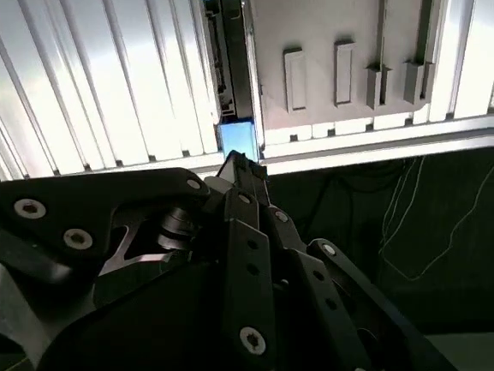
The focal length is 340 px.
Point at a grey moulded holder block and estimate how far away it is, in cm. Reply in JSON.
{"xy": [420, 74], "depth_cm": 29.9}
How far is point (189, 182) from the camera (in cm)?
11.4
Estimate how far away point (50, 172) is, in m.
0.402
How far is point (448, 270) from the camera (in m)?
1.509
